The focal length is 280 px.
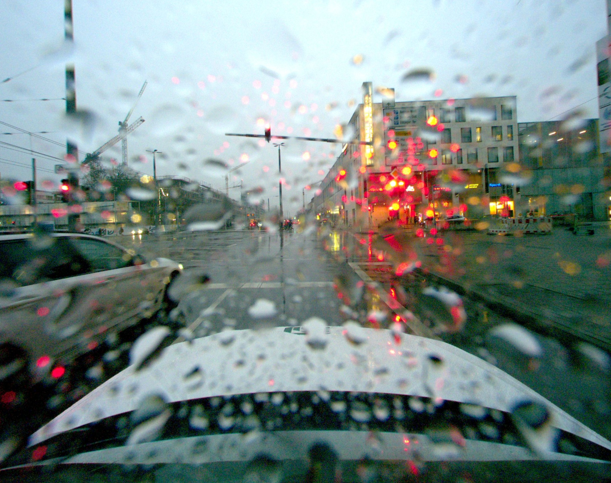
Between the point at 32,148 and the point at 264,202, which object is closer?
the point at 32,148

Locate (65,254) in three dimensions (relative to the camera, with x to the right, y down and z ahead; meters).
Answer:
(-2.50, 0.13, 2.95)

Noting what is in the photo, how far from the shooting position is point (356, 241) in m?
59.3

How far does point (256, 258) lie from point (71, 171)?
30458 mm

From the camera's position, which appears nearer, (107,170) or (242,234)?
(107,170)

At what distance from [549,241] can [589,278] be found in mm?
14826

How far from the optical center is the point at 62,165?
1277 centimetres

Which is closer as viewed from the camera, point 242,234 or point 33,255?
point 33,255

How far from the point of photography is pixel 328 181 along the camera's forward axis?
193 ft

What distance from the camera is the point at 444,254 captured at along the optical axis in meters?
11.0

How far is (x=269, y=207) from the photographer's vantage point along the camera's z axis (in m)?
42.5

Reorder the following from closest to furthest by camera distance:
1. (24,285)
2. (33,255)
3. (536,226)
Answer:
(24,285)
(33,255)
(536,226)

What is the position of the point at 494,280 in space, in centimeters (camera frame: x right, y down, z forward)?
(404, 81, 613)

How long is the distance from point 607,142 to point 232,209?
125 ft

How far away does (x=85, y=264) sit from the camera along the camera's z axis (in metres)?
3.05

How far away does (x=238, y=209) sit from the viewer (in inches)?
1643

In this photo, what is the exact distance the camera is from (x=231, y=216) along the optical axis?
136 feet

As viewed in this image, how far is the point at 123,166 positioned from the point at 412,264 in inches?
557

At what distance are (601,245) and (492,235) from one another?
26.3ft

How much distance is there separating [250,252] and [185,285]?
37.4 m

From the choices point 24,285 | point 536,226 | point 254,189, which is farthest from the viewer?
point 254,189

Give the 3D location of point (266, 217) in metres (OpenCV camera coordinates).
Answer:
(-5.94, -3.65, 42.62)

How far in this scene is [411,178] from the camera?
50389mm
